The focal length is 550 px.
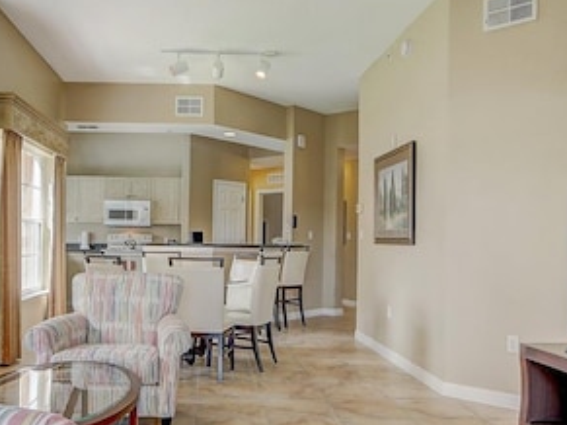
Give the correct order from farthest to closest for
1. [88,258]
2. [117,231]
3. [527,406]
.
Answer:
[117,231] > [88,258] > [527,406]

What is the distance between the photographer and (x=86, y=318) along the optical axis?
3.30m

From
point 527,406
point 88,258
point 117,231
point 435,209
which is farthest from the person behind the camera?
point 117,231

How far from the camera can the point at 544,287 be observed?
376 centimetres

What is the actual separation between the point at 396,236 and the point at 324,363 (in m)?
1.30

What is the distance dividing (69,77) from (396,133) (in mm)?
3843

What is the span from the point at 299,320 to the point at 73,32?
15.2 feet

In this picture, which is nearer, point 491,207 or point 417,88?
point 491,207

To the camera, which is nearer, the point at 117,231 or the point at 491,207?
the point at 491,207

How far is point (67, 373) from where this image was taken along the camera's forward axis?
2523mm

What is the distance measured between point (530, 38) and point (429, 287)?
1850 millimetres

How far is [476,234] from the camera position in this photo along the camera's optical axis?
13.2 ft

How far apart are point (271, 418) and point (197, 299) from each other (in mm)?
1195

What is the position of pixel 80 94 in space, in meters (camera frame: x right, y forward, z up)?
(-2.52, 6.53, 1.45)

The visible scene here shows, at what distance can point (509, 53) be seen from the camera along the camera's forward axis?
13.0 feet

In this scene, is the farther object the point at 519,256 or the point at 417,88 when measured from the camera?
the point at 417,88

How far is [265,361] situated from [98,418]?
10.2 ft

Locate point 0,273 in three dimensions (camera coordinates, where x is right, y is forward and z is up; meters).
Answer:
(-2.40, 4.34, -0.52)

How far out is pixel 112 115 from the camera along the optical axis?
6.58 meters

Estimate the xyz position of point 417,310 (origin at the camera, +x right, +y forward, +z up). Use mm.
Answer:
(1057, 4594, -806)

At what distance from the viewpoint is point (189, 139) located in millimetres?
7606

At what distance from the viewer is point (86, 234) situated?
703cm

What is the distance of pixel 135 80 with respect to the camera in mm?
6513
